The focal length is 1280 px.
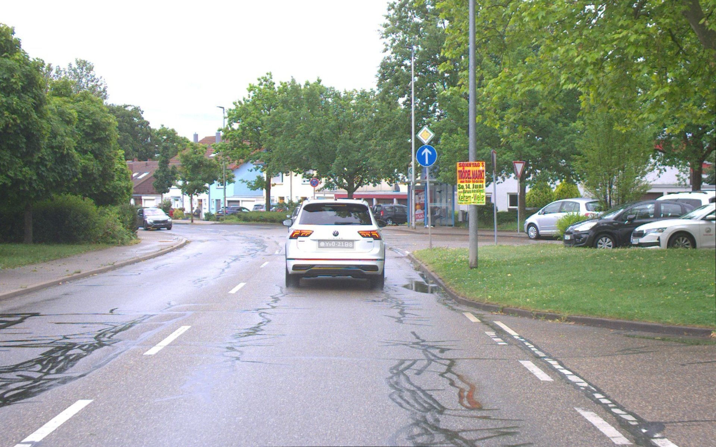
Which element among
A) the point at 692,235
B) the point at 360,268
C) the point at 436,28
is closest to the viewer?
the point at 360,268

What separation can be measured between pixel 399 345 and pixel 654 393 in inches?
160

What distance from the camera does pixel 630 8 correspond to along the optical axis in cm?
2644

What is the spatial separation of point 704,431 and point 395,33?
61.9 metres

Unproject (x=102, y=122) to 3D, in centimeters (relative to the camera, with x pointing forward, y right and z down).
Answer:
(3997, -792, -300)

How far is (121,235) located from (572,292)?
29.4 metres

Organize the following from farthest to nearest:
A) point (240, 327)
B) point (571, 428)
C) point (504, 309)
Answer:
point (504, 309) > point (240, 327) > point (571, 428)

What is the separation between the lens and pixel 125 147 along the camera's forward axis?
41.7 meters

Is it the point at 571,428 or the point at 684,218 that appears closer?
the point at 571,428

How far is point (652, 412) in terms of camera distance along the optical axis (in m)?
9.76

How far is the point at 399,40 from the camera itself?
69803 millimetres

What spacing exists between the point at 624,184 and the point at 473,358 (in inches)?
1006

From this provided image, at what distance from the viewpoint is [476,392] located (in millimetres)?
10722

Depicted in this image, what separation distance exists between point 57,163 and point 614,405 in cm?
2584

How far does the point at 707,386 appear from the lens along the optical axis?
36.8 ft

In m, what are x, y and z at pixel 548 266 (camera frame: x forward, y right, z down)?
(24.51, 3.71, 0.91)

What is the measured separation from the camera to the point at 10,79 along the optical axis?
2661 centimetres

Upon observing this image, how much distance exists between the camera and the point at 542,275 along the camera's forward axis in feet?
74.5

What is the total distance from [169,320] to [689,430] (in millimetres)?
9317

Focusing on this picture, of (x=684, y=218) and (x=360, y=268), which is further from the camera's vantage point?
(x=684, y=218)

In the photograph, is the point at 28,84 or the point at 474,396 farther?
the point at 28,84

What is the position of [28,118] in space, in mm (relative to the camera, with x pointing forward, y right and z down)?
(26628, -6808, -2081)

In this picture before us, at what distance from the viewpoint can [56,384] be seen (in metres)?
11.1
